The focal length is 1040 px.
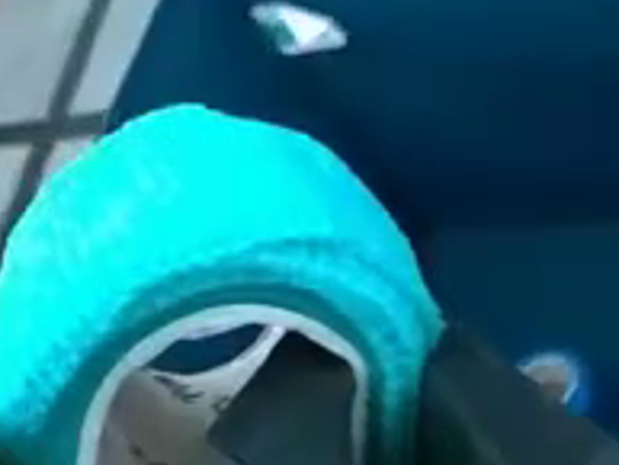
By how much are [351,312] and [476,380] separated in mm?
13

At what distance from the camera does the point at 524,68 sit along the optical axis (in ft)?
1.778

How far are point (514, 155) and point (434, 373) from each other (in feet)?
1.730

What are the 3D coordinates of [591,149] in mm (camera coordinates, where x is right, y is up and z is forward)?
(156, 47, 576)

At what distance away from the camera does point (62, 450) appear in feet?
0.302

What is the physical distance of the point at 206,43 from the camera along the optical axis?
0.545 m

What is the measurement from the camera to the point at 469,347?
97 millimetres

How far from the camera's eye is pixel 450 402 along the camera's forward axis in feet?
0.276

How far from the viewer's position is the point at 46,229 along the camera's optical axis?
0.100 meters

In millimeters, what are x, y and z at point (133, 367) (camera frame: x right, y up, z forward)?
(-16, -12, 93)

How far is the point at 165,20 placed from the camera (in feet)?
1.722

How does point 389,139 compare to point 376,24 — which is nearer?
point 376,24

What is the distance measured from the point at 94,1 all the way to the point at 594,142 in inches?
106.11

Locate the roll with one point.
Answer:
(203,351)

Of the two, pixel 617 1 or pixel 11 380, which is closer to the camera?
pixel 11 380

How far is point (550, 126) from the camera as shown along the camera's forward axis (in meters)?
0.573
